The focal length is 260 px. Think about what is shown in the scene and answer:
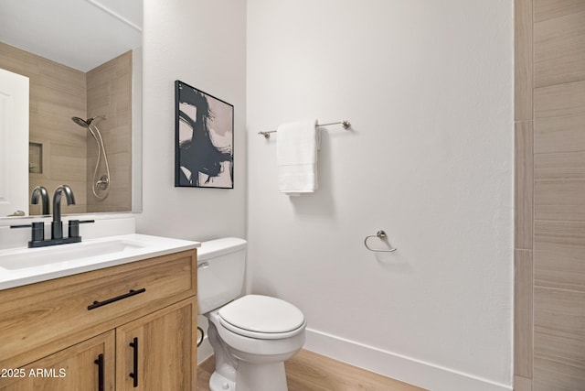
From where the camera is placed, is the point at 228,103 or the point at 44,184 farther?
the point at 228,103

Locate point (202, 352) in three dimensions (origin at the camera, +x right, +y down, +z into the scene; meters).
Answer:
(-0.55, 0.95, 1.59)

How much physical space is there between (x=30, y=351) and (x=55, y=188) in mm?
629

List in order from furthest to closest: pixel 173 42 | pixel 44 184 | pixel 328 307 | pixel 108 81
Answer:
1. pixel 328 307
2. pixel 173 42
3. pixel 108 81
4. pixel 44 184

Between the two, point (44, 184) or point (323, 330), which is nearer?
point (44, 184)

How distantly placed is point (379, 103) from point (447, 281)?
1038 millimetres

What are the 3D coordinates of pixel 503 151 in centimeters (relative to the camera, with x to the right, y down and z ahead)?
(100, -21, 124)

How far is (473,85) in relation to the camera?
130 cm

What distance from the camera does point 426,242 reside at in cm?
141

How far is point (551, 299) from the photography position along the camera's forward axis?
114cm

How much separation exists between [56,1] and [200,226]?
1.16m

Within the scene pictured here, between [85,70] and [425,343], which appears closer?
[85,70]

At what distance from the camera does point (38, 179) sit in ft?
3.18

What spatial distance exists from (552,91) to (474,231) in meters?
0.69

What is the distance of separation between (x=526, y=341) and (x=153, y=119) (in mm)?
2059

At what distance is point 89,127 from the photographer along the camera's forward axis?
1.12 m

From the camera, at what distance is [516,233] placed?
121cm

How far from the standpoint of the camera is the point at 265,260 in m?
1.91

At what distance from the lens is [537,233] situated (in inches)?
45.8

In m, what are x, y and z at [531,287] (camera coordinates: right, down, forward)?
(1.08, 0.41, 1.18)

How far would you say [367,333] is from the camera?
1558 mm

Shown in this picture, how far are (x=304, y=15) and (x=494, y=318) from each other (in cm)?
205

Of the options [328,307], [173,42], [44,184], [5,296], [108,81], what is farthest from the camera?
[328,307]
